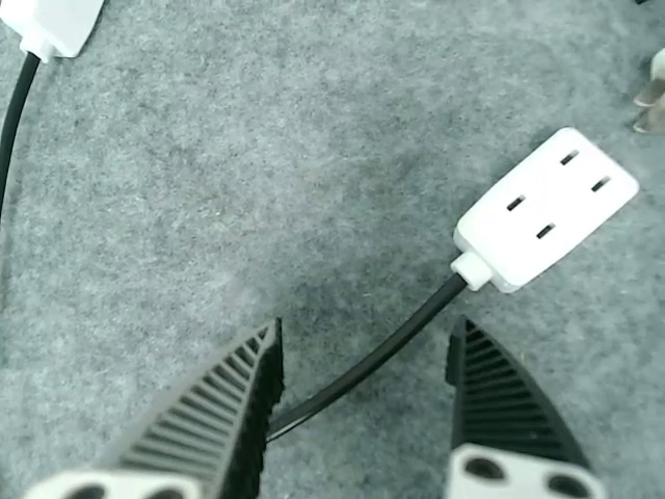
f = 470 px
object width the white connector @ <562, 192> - 30 mm
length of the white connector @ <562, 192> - 56 mm
